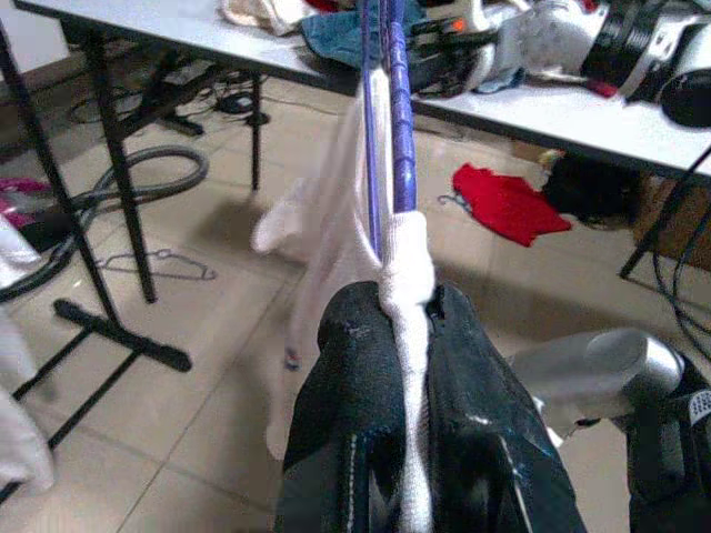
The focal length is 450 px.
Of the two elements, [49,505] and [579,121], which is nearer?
[579,121]

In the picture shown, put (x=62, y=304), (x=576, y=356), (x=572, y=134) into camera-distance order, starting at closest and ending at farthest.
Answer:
(x=576, y=356), (x=572, y=134), (x=62, y=304)

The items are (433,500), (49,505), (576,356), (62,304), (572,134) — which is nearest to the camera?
(433,500)

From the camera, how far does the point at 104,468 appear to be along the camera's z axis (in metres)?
0.878

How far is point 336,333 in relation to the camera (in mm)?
71

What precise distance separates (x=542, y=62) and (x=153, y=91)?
0.720 metres

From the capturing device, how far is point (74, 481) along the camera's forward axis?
85.9 centimetres

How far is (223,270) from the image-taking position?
1.258 metres

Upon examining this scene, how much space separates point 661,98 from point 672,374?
23.3 centimetres

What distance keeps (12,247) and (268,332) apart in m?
0.634

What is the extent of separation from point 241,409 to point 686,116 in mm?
924

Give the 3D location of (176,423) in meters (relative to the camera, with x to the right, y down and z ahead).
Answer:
(-0.389, 0.332, 0.949)

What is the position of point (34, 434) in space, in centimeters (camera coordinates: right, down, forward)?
(-54.5, 28.2, 75.0)

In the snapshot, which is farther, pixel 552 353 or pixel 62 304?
pixel 62 304

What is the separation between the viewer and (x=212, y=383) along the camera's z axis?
1.018 meters

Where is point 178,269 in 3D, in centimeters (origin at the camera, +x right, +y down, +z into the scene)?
(-49.9, 0.7, 123.3)

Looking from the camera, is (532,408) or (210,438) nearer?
(532,408)

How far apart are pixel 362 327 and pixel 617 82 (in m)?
0.439

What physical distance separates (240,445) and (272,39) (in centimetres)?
77.1

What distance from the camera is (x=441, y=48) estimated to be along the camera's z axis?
0.516 metres

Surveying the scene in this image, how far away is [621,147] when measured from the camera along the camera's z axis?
21.37 inches

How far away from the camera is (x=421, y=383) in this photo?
6.9 centimetres

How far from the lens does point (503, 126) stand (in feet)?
1.813
